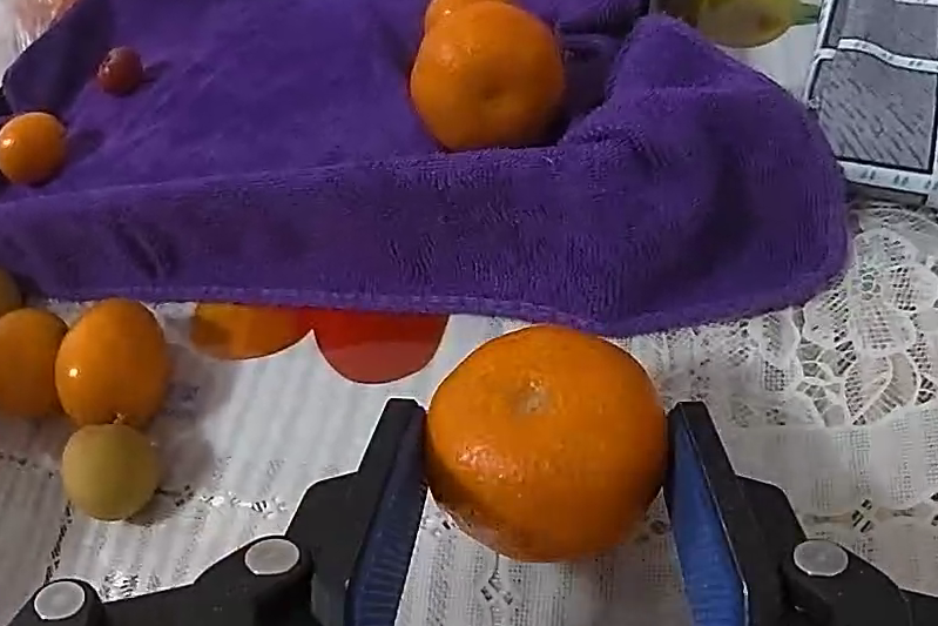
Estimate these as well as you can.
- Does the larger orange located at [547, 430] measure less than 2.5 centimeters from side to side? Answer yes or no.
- No.
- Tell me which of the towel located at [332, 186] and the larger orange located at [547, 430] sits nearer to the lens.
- From the camera's viewpoint, the closer of the towel located at [332, 186] and the larger orange located at [547, 430] is the larger orange.
